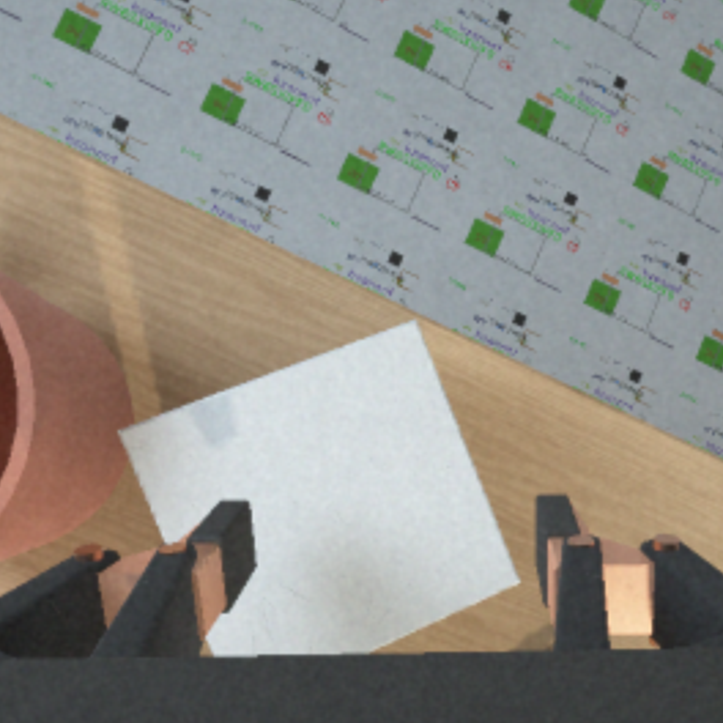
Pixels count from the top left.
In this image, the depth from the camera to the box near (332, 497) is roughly 7.7 in.
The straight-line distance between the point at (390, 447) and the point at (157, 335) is 4.4 in.
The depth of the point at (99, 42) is 48.5 in.
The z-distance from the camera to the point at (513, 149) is 50.0 in.
